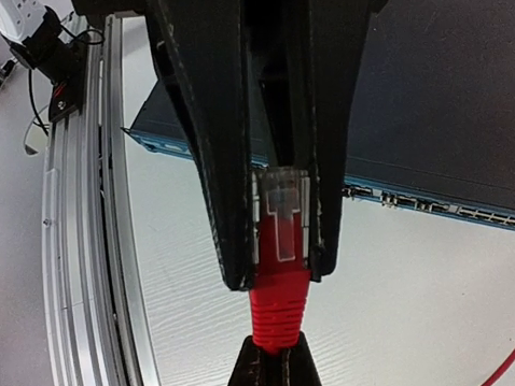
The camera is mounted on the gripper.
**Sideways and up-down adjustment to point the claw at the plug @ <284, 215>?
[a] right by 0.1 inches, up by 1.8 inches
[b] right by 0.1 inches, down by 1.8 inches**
a

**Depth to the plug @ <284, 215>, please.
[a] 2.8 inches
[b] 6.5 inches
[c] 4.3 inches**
a

